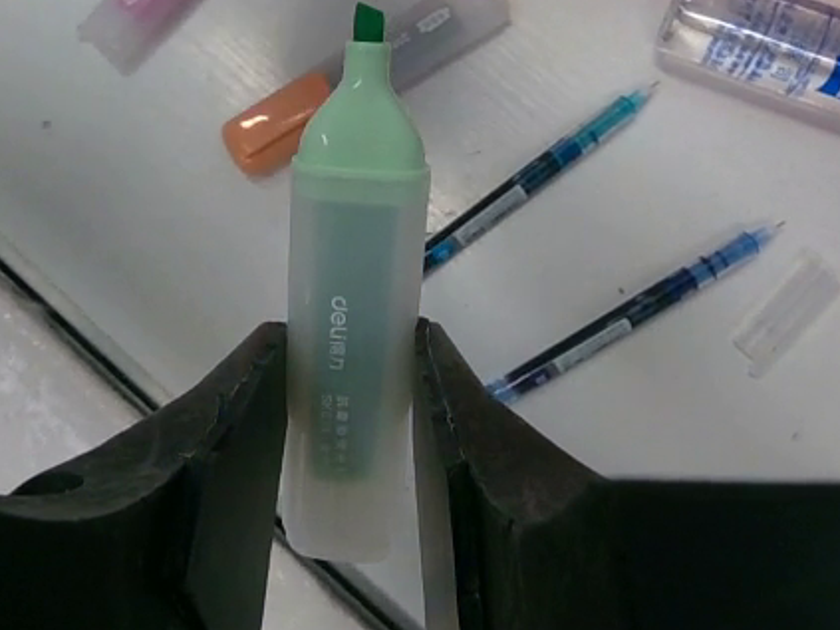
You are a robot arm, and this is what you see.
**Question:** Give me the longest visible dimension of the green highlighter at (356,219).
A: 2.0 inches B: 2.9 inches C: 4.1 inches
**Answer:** C

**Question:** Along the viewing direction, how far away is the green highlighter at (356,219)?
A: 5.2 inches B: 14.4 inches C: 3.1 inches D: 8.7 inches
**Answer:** A

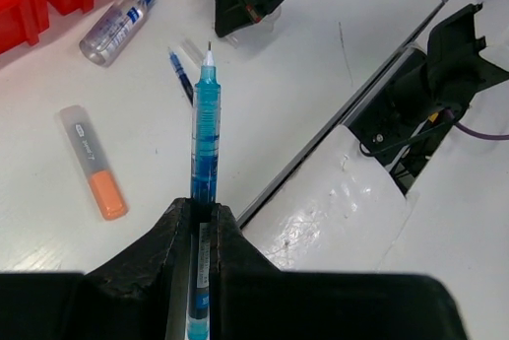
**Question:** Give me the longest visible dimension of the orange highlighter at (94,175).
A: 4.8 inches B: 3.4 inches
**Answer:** A

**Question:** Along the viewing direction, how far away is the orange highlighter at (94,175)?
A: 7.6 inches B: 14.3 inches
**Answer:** B

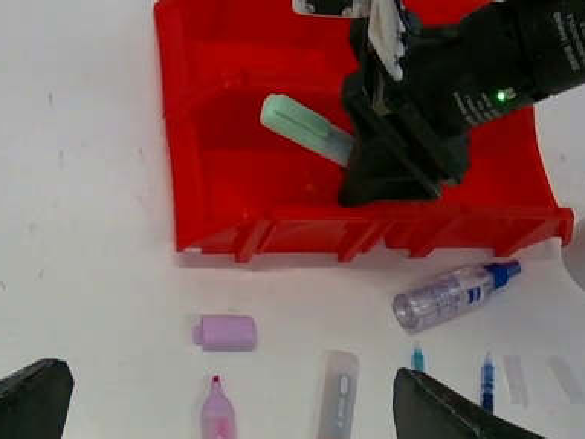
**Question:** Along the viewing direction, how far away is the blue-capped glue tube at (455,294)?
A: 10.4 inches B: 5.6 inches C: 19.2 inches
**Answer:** C

